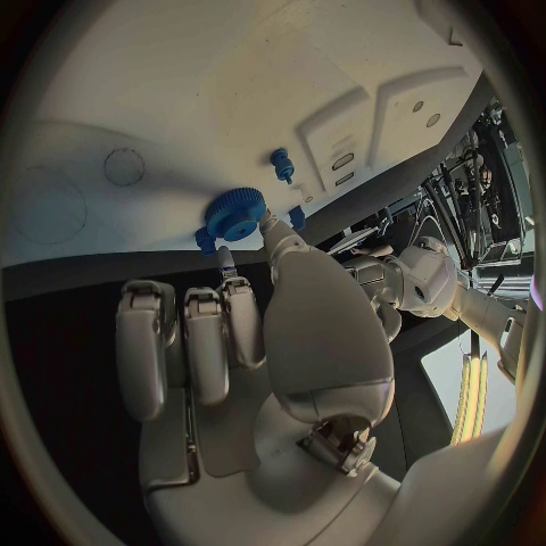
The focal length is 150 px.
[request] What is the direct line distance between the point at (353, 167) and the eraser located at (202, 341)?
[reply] This photo doesn't show any eraser.
[request] How far is the gear located at (236, 212) away from the point at (270, 206)?
[reply] ~5.6 cm
[request] Which is nearest the camera out of the point at (295, 195) and the point at (303, 125)?
[reply] the point at (303, 125)
